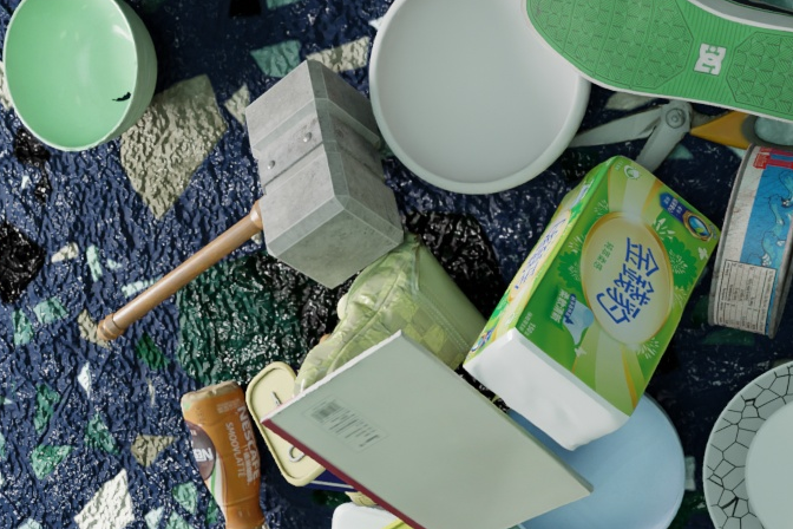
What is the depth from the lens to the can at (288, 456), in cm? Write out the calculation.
Opposite edges: (282, 362), (368, 506)
Physical size across the line of sight ≈ 14.5 cm
Apparent size = √((368 - 282)² + (506 - 362)²) = 168 px
Focal length ≈ 1080 px
Distance from the camera = focal length × physical size / apparent size = 1080 × 14.5 / 168 = 93.2 cm
